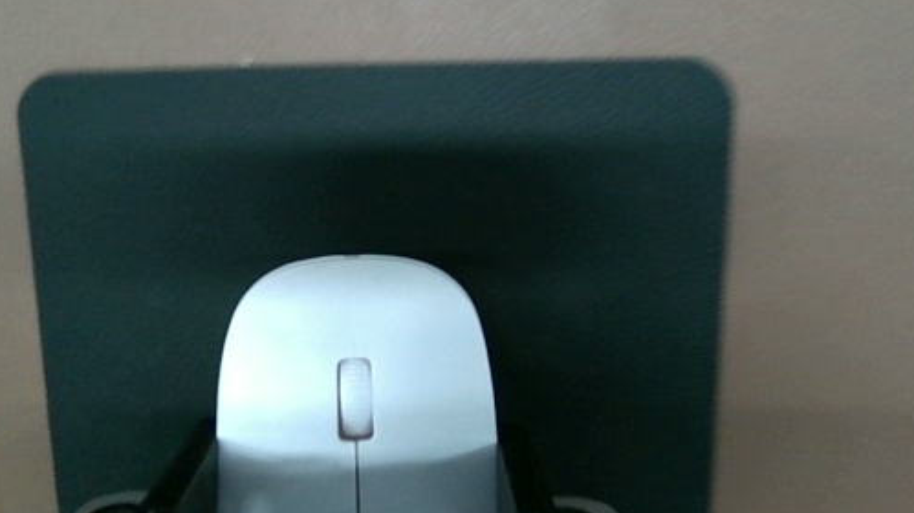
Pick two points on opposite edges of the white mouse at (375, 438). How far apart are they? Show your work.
Physical size ≈ 5.5 cm
Edge pixels: (218, 438), (495, 438)
Size in pixels = 495 - 218 = 277 px
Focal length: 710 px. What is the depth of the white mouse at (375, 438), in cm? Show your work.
Distance = focal length * physical size / size in pixels = 710 * 5.5 / 277 = 14.1 cm
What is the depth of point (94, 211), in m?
0.17
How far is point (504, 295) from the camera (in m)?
0.17
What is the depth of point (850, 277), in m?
0.16
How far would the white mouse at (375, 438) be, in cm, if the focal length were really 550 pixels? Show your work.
Distance = focal length * physical size / size in pixels = 550 * 5.5 / 277 = 10.9 cm
